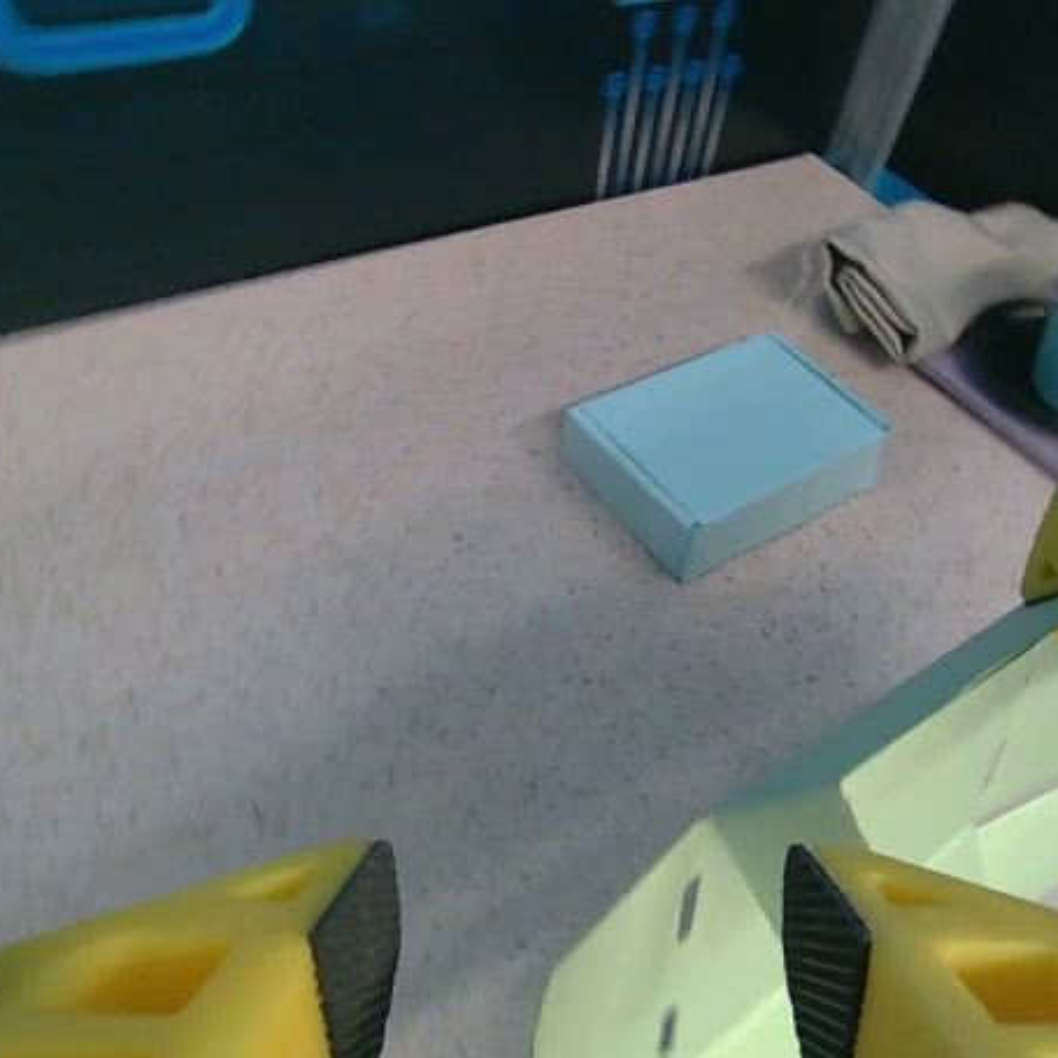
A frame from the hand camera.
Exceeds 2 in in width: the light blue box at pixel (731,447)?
yes

